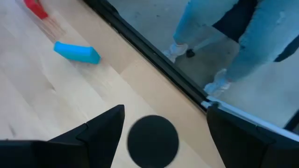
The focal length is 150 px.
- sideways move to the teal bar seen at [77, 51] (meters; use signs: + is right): -0.123
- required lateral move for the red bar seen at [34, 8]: left
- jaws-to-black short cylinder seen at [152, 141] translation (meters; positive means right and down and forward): (-0.008, +0.034, +0.009)
